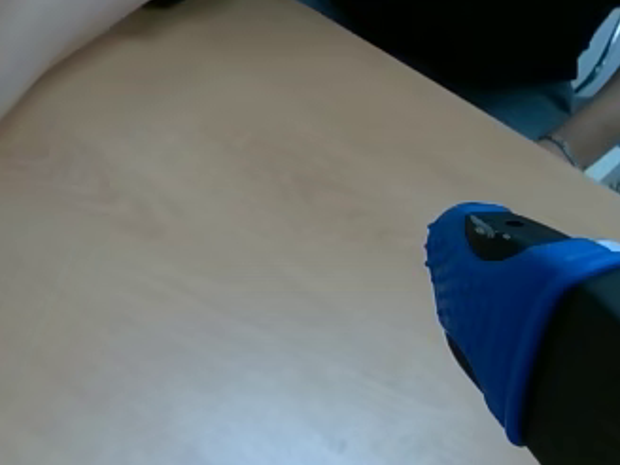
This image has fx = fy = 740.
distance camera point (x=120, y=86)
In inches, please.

20.4 in or so.

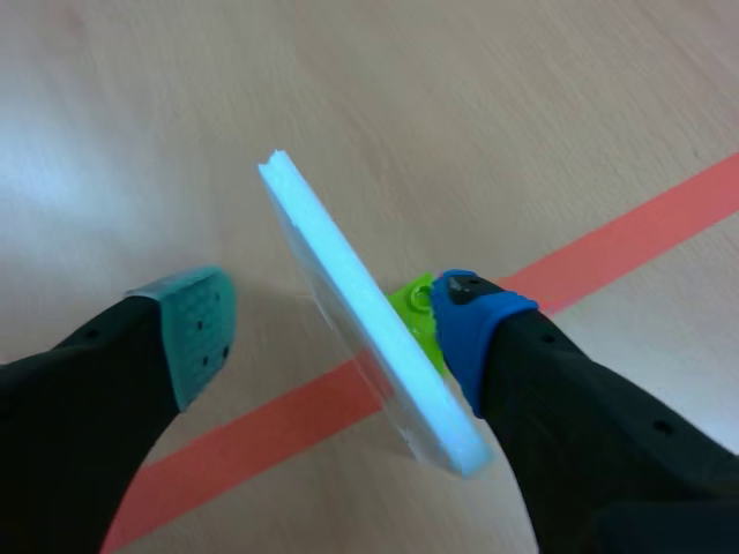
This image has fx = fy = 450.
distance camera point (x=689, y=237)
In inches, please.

7.5 in or so.

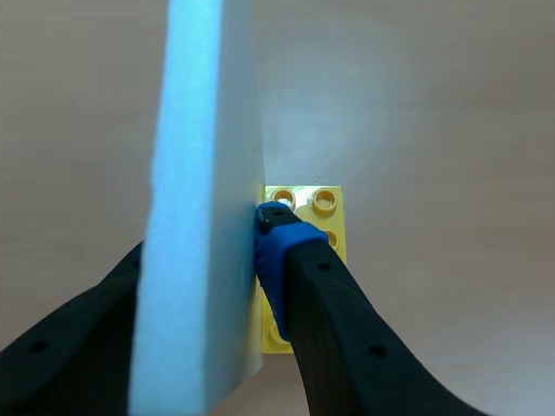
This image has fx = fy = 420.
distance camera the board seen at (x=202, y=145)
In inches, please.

2.6 in or so.

